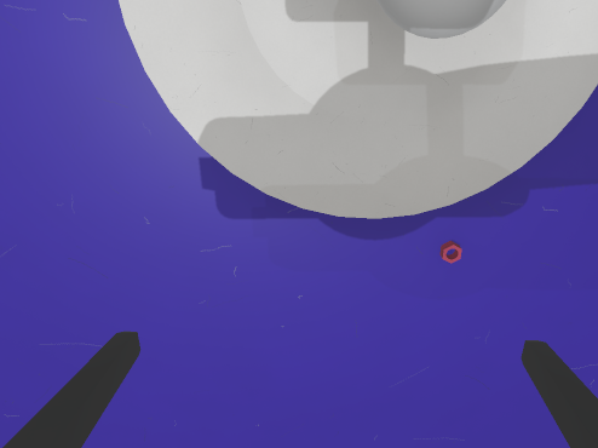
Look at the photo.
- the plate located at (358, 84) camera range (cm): 19
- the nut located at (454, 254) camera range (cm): 22
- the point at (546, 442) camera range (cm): 28
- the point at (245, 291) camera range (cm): 24
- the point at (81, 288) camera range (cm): 24
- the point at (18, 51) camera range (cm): 19
